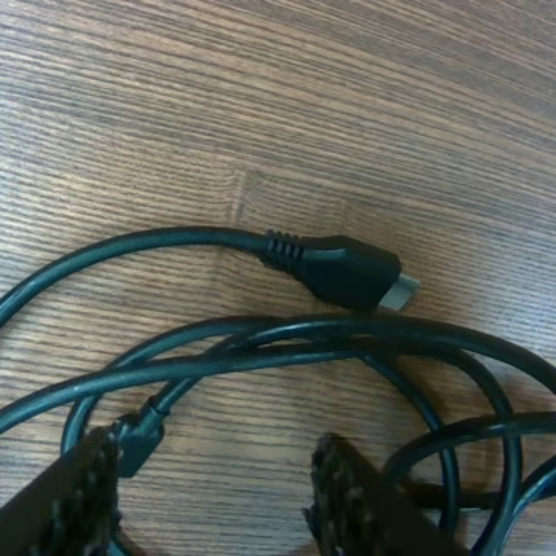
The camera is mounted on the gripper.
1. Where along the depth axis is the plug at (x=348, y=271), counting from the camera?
That's 6.1 in.
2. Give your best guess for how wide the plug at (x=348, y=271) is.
I'd estimate 0.8 in.
